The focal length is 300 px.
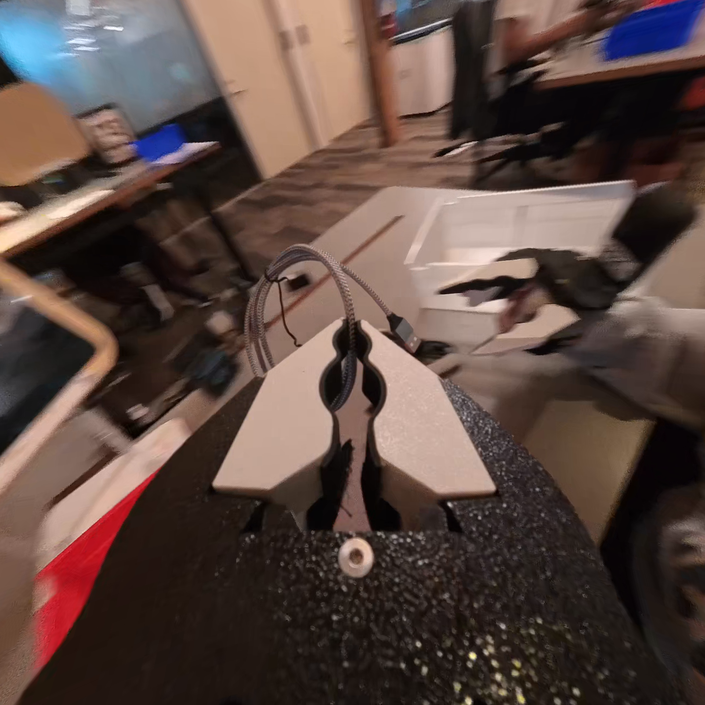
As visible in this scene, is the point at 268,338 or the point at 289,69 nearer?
the point at 268,338

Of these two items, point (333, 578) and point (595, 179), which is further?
point (595, 179)

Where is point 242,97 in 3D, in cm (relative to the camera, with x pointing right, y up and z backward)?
(-125.4, 291.1, -337.2)

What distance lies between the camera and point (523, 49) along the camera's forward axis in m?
1.494

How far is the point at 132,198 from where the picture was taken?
1.419m

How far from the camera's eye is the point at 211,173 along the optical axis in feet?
11.473

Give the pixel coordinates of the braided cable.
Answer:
[305,263]

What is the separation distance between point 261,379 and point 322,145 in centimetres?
504.5

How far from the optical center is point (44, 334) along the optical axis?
36.3cm

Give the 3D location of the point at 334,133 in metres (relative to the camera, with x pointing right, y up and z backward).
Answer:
(-0.258, 3.178, -4.291)

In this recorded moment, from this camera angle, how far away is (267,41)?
3335 millimetres

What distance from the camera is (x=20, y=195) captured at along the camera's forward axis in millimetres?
1260

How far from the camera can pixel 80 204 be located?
4.156 feet

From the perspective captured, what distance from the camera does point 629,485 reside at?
13.99 inches

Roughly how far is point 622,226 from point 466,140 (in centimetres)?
338.2

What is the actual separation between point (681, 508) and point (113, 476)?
740mm

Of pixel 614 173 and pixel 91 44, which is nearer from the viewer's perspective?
pixel 614 173

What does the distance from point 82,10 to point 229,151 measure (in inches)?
54.67
